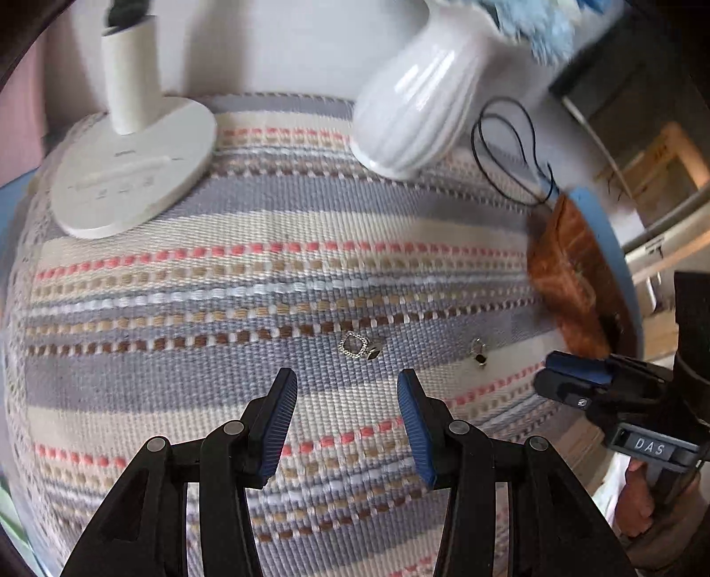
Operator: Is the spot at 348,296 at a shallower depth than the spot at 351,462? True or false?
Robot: false
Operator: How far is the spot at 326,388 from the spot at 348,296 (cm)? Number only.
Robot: 6.1
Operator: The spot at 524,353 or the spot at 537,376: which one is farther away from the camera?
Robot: spot at 524,353
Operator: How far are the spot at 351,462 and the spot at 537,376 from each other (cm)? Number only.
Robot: 13.2
